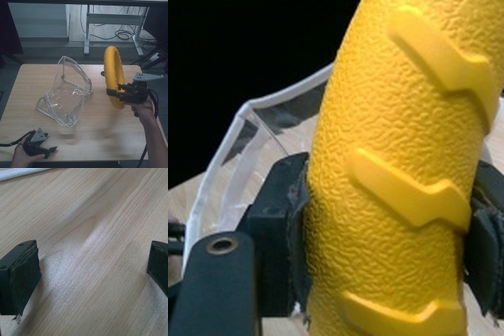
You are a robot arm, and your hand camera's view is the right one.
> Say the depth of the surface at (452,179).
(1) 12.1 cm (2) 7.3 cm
(2) 7.3 cm
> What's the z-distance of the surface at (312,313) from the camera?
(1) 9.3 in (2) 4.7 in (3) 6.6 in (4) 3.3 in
(4) 3.3 in
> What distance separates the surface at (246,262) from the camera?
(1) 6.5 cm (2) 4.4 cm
(1) 6.5 cm
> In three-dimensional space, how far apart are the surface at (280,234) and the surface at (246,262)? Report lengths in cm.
1.0 cm.
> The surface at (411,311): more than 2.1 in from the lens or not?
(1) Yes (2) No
(1) Yes
